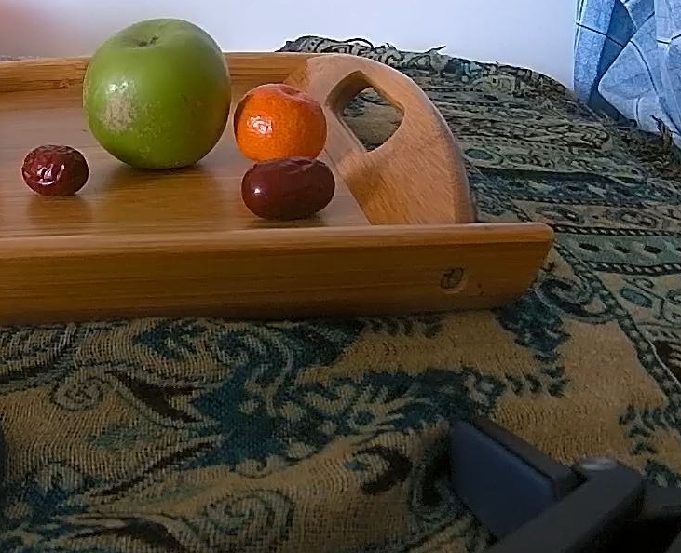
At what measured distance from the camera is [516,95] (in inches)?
19.60

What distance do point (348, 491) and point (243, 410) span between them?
0.04m

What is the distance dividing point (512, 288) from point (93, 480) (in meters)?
0.13

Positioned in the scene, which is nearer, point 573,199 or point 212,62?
point 212,62

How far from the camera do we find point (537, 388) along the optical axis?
17.9cm

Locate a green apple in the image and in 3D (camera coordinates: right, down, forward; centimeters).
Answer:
(158, 95), at (-6.5, -6.6, 24.0)

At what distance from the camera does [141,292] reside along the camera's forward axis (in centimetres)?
17.6

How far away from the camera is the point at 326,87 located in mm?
345

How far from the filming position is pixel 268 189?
224 millimetres

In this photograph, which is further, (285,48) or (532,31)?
(532,31)

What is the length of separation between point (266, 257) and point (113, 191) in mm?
97

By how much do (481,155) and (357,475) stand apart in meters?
0.24

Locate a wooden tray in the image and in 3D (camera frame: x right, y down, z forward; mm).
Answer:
(45, 276), at (-76, 0, 167)

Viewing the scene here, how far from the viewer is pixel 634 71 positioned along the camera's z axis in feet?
1.94

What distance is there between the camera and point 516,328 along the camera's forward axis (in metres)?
0.20

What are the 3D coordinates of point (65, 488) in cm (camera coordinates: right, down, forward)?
(-5.8, 4.7, 13.7)

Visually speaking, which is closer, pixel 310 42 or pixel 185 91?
pixel 185 91

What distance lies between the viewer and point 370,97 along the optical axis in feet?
1.32

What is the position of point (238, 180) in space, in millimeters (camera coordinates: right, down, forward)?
(-39, -37, 263)
